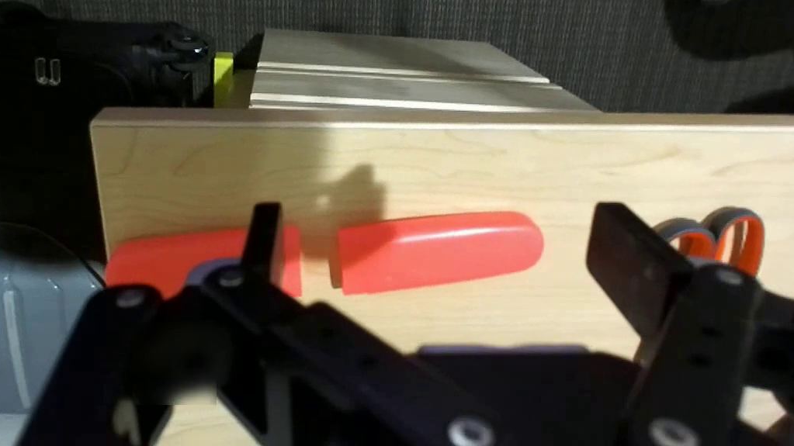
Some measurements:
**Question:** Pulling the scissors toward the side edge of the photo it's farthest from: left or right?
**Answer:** left

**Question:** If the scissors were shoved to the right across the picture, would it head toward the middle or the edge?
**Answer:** the edge

